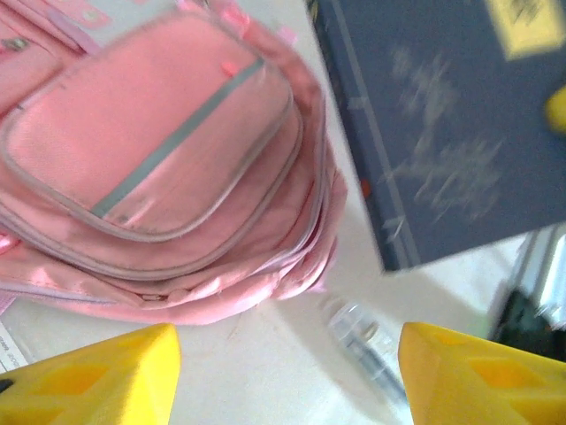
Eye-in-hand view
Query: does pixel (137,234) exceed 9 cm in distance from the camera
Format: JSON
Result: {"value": true}
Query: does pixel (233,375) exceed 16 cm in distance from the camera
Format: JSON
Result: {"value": true}
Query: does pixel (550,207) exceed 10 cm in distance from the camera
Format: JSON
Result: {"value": true}
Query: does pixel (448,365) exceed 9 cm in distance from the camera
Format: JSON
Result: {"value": false}
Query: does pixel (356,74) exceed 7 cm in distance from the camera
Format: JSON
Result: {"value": true}
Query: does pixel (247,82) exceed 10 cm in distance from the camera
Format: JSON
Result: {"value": true}
